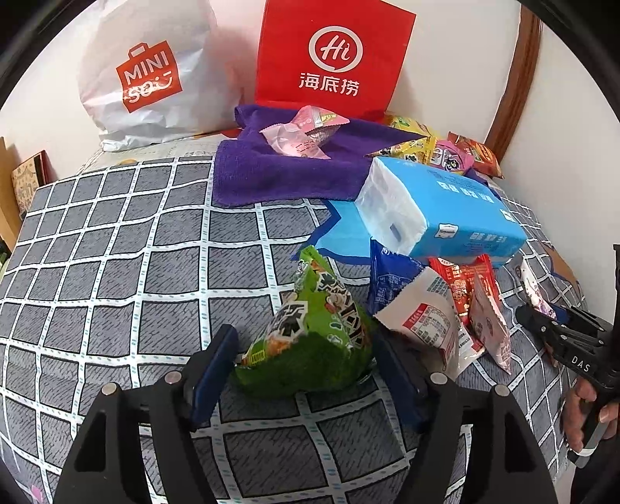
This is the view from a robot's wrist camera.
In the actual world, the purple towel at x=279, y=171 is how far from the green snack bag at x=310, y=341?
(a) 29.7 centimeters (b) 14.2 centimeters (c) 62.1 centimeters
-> b
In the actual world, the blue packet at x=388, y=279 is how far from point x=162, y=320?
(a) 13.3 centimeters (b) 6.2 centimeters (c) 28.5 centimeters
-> a
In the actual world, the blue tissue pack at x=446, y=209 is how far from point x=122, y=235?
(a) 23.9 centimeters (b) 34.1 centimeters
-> a
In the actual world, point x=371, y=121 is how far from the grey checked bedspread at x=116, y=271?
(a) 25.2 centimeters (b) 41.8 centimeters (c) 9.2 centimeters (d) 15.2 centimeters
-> b
